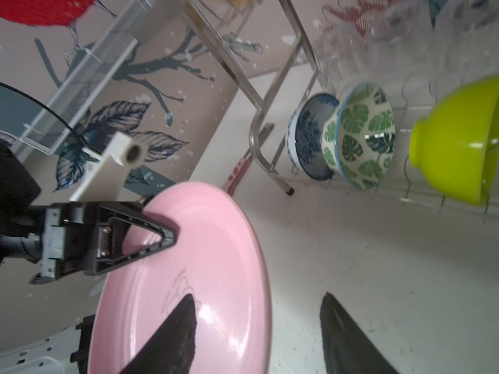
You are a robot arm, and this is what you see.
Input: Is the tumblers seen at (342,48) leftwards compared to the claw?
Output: No
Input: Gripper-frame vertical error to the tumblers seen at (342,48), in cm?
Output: 11.6 cm up
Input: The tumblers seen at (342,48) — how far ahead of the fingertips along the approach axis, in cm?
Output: About 30.6 cm
